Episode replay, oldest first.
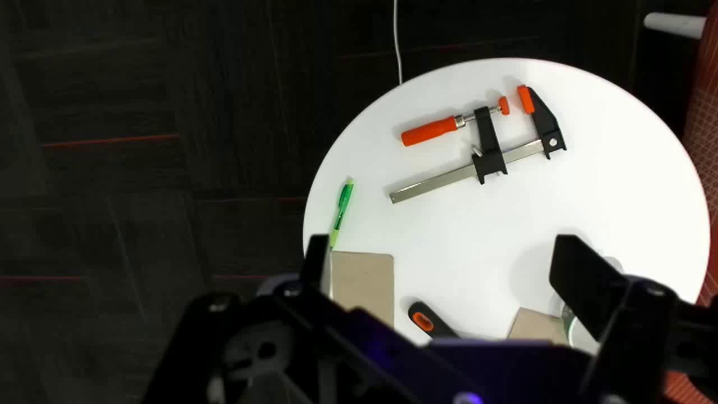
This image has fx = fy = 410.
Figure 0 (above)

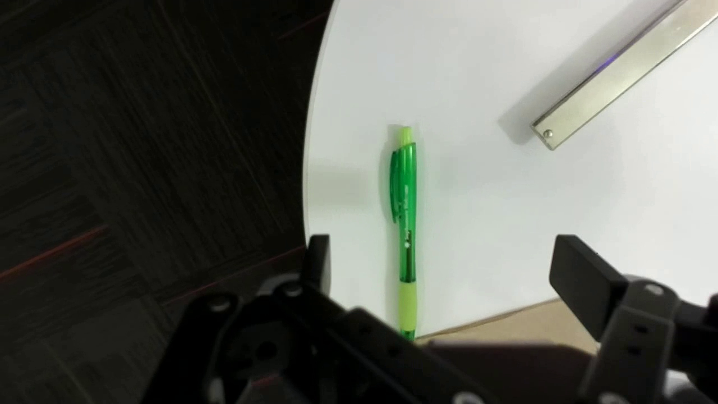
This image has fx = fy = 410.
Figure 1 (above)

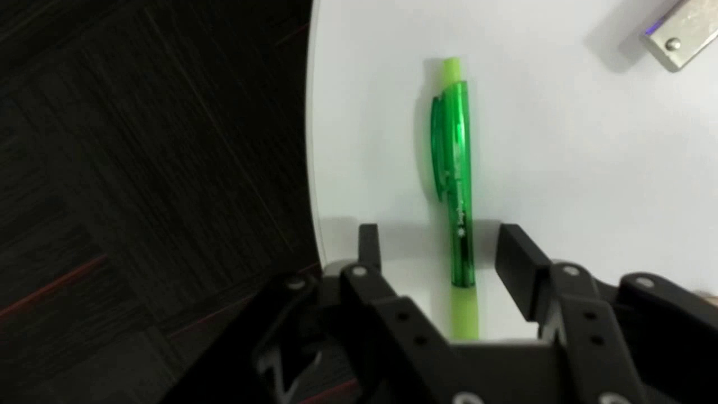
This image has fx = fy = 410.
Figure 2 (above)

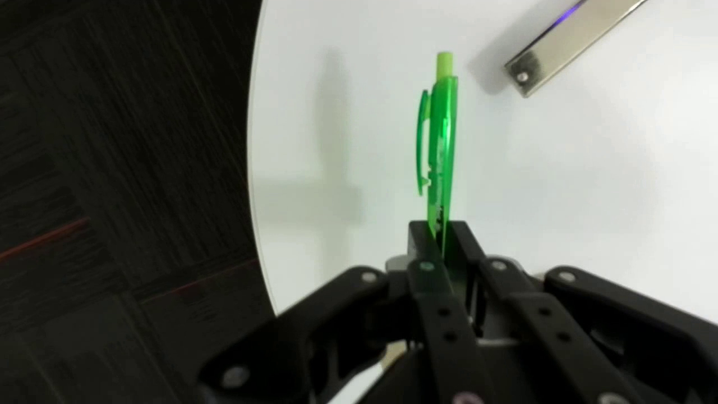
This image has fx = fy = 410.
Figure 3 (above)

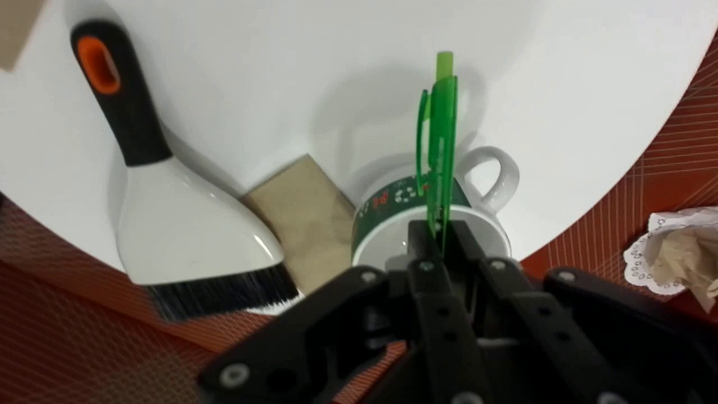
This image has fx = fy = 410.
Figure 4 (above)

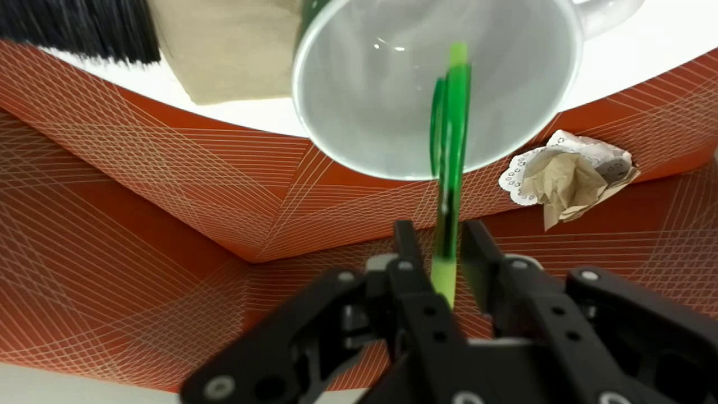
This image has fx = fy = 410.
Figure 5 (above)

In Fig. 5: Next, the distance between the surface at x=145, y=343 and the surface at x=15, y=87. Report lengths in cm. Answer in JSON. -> {"estimate_cm": 52.5}
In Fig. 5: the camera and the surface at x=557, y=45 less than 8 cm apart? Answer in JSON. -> {"estimate": false}
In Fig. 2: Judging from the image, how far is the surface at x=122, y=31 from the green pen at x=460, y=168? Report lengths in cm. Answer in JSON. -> {"estimate_cm": 88.9}
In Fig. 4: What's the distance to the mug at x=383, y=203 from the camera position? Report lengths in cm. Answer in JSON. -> {"estimate_cm": 29.3}
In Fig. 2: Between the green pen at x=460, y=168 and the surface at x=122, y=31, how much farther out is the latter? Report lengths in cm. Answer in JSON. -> {"estimate_cm": 65.0}
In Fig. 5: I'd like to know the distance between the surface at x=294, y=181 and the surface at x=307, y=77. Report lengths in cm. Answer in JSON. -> {"estimate_cm": 68.9}
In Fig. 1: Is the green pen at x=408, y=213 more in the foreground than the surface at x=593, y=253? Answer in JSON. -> {"estimate": false}
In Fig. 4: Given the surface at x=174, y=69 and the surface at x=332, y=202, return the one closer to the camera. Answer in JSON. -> {"estimate": "surface at x=174, y=69"}
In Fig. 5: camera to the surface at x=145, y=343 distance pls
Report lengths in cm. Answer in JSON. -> {"estimate_cm": 85.4}
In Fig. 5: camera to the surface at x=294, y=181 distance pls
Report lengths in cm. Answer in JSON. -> {"estimate_cm": 84.8}
